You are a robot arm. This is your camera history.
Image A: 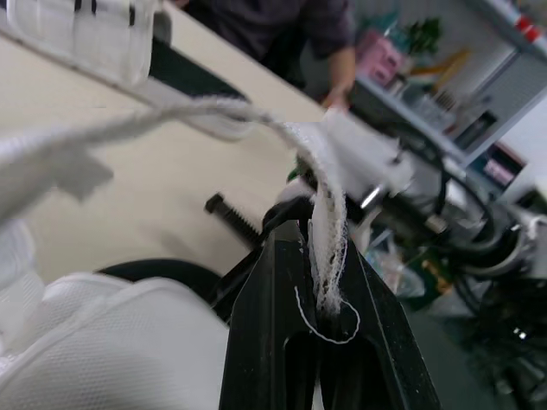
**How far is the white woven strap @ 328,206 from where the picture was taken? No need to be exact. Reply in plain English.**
3in or so.

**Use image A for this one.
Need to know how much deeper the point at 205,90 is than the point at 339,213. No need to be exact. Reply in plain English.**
Around 11in, I think.

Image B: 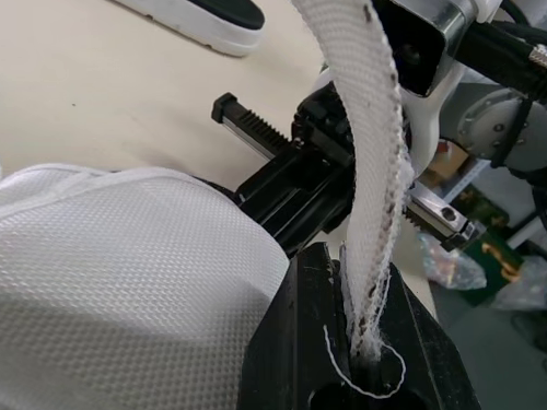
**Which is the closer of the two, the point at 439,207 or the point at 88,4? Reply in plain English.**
I'd say the point at 439,207.

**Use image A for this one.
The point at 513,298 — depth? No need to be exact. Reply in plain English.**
12in from the camera.

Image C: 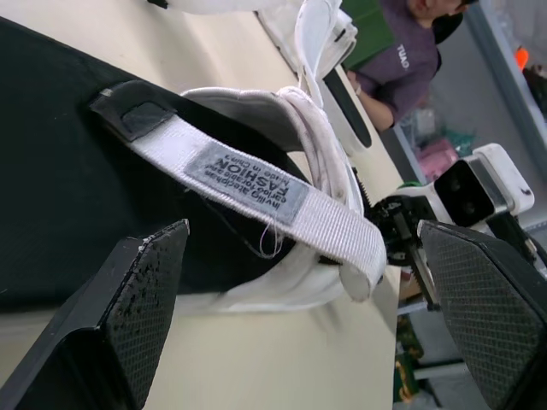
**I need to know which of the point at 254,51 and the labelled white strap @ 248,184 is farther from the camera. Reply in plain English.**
The point at 254,51 is farther.

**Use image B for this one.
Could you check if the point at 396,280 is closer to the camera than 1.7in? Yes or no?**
No

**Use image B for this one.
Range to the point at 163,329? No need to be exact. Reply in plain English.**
Around 3in.

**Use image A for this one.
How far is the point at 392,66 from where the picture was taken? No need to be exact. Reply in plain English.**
It's 57in away.

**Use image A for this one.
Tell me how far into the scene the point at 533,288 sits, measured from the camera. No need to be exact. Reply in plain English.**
It's roughly 11in from the lens.

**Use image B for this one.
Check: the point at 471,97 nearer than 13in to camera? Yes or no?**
Yes

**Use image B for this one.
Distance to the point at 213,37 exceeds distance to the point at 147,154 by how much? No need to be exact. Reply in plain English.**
4in more distance.

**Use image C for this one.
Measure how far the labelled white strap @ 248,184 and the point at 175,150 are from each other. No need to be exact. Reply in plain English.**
Roughly 1in in a straight line.

